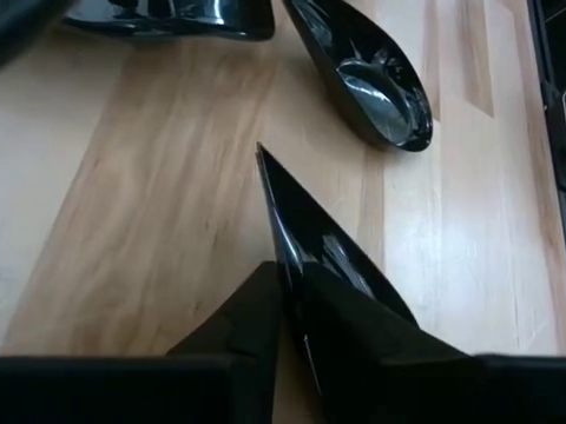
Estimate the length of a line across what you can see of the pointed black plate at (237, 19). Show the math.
Physical size ≈ 5.6 cm
Opposite edges: (64, 20), (272, 20)
Size in the image = 272 - 64 = 208 px
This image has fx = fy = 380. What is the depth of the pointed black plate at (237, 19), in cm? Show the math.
Distance = focal length * physical size / size in the image = 380 * 5.6 / 208 = 10.2 cm
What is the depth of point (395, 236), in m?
0.134
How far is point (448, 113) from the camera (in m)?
0.173
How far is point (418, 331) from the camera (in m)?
0.066
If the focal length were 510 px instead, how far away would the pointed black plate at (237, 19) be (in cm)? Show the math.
Distance = focal length * physical size / size in the image = 510 * 5.6 / 208 = 13.7 cm
